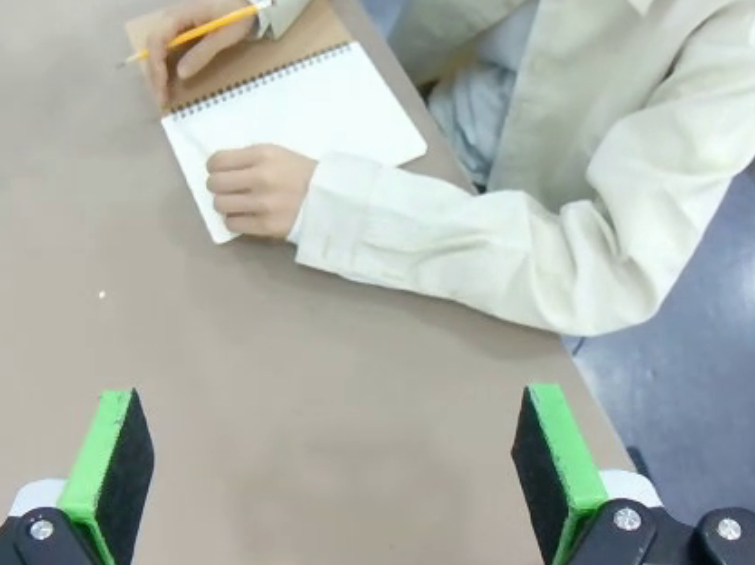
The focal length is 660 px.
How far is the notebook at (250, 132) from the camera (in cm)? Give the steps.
True size ≈ 21.0 cm
Opposite edges: (180, 165), (379, 72)
Size in the image = √((379 - 180)² + (165 - 72)²) = 220 px
Distance from the camera = focal length × true size / size in the image = 660 × 21.0 / 220 = 63.0 cm
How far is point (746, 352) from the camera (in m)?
1.52
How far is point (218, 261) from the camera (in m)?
0.54
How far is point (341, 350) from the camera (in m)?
0.52
